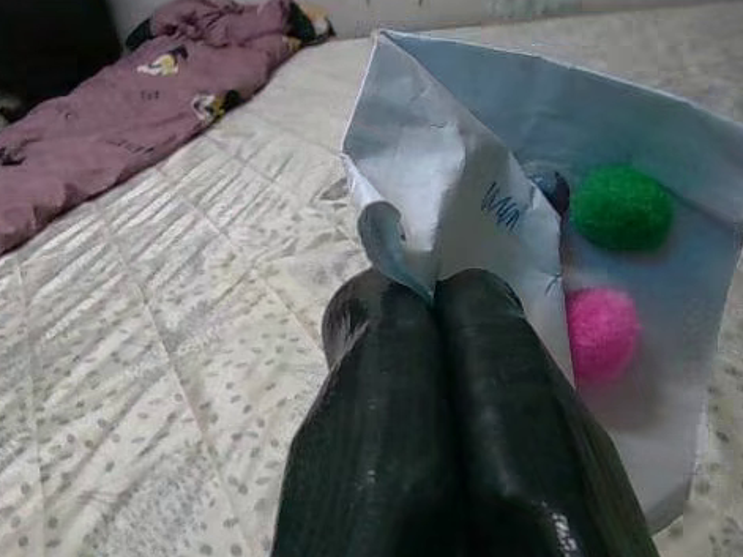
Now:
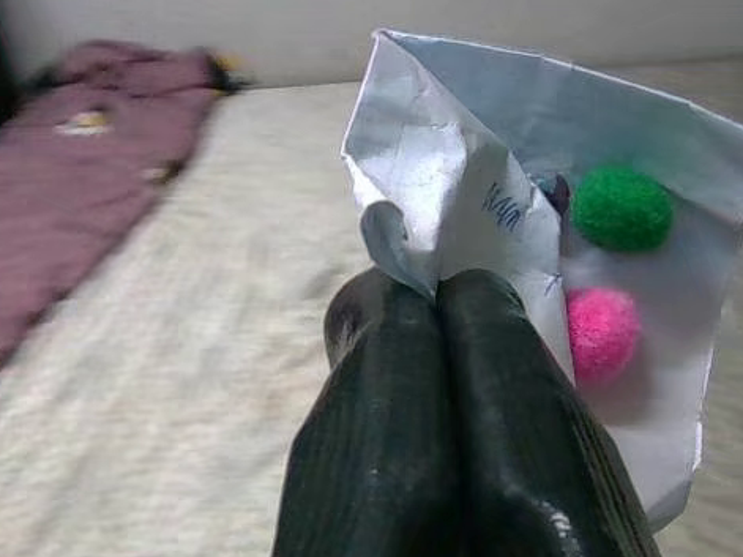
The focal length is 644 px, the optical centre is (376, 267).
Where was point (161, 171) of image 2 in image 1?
[213, 98]
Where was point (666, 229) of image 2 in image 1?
moved
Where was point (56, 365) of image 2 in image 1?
[55, 251]
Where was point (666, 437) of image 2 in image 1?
moved
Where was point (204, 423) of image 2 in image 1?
[170, 302]
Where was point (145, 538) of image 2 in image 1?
[65, 401]
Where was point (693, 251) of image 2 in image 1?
moved
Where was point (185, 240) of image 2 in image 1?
[219, 154]
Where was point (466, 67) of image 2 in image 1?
moved
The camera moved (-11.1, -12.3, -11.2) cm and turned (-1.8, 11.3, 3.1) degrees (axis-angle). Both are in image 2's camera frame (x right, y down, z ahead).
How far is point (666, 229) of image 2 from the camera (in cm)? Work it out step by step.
Match in image 1: it moved, so can't triangulate
Estimated depth ~ 13.3 cm
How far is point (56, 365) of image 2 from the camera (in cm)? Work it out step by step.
Match in image 1: (55, 251)
Lens distortion: small
Without the rotation = (55, 251) rotated by (1.8, -11.3, -3.1) degrees = (-125, 251)
Shift in x = -125 - 56 = -181 px
Pixels from centre = -125 - 376 = -501 px
Depth = (focal length * move right - pixels from centre * move ahead) / shift = (644 * (-11.1) - (-501) * (-11.2)) / (-181) = (-7148.4 - 5611.2) / (-181) = -12759.6 / (-181) = 70.5 cm
